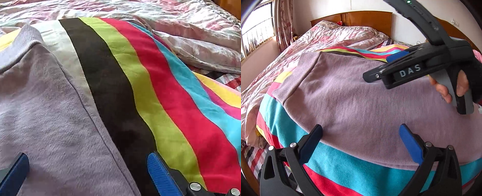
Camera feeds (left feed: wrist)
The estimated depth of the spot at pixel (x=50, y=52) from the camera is 0.150 meters.
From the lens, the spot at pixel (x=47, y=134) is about 0.114 meters away.
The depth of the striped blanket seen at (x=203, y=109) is 0.212 meters.
